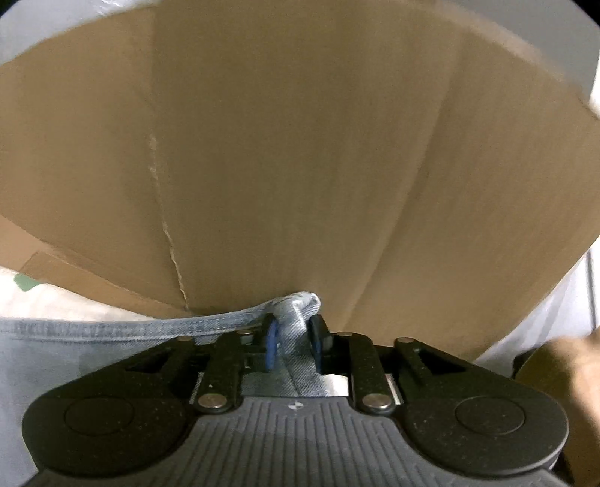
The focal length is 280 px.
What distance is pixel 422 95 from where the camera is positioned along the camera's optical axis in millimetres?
95

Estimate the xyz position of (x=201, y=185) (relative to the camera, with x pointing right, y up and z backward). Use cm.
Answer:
(-5.8, 4.2, -15.7)

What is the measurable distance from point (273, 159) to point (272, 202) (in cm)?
2.5

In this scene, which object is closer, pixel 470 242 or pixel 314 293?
pixel 470 242

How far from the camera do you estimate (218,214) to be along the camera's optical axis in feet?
0.544

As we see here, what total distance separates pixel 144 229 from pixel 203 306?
0.082 m

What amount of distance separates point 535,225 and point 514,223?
0.048ft

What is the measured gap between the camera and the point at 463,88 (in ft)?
0.283

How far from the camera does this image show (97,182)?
180mm

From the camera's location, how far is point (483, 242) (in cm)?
12.4

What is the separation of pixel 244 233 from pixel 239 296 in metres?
0.059

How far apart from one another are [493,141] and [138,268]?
27.1 cm

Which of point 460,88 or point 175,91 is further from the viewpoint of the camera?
point 175,91

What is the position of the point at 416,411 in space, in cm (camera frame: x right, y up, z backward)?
(2.6, -3.5, -5.0)

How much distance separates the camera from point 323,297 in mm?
183

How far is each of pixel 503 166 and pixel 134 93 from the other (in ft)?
0.672

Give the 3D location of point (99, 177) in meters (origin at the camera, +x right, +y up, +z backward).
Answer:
(-0.158, 0.062, -0.176)

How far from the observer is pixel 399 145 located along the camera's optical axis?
4.39 inches

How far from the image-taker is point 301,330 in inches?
5.50

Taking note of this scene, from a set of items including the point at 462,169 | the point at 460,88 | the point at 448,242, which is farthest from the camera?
the point at 448,242

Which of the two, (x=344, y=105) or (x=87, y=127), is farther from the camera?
(x=87, y=127)

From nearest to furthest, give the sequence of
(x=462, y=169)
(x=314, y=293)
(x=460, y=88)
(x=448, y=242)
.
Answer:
(x=460, y=88) < (x=462, y=169) < (x=448, y=242) < (x=314, y=293)

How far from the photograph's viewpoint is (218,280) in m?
0.203
